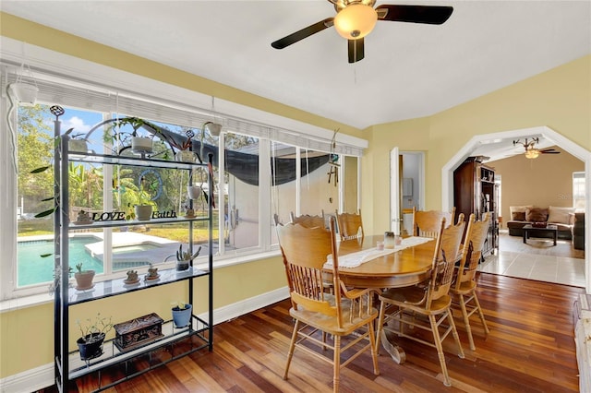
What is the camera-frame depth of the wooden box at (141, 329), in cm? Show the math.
Edges: (114, 338), (163, 322)
Actual size across the view ≈ 38.7 cm
Size in the image = √((163 - 114)² + (338 - 322)²) = 52 px
Focal length ≈ 280 px
Depth = focal length × actual size / size in the image = 280 × 38.7 / 52 = 208.4 cm
